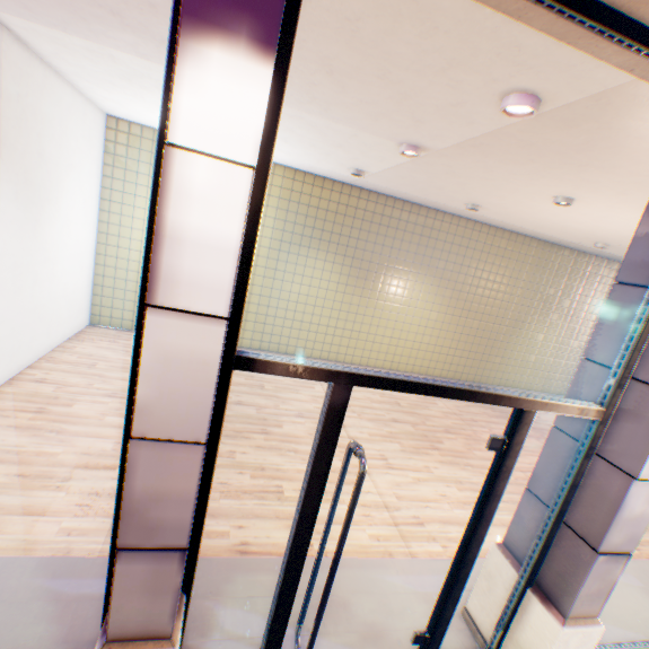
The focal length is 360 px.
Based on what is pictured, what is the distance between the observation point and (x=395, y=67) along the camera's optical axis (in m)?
2.98

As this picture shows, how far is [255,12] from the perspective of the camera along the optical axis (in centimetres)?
119

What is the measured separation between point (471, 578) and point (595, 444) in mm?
2222

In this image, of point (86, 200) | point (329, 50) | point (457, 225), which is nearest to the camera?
point (329, 50)

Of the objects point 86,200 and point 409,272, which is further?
point 409,272

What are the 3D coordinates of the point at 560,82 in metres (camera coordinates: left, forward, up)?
(-1.68, 2.69, 1.73)

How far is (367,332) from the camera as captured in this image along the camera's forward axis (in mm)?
9781

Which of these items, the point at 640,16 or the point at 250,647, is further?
the point at 250,647

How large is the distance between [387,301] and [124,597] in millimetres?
8663

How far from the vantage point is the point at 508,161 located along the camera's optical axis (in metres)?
4.57

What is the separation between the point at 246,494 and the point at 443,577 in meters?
2.23

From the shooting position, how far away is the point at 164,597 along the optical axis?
1.69m

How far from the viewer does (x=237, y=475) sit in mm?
4375

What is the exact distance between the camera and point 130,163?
7511 millimetres

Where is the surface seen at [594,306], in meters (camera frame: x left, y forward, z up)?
(-8.22, 11.33, 0.53)

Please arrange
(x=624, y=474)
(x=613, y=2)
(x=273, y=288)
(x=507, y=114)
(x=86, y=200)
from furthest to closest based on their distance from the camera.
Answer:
(x=273, y=288) → (x=86, y=200) → (x=507, y=114) → (x=624, y=474) → (x=613, y=2)

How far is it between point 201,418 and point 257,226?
871 millimetres

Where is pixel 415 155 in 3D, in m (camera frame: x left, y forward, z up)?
(-1.19, 4.87, 2.22)

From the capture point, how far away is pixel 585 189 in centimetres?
493

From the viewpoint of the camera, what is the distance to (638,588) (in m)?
4.19

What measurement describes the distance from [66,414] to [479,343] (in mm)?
10010

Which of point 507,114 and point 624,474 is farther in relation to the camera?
point 507,114

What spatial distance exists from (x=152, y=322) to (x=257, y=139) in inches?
30.4
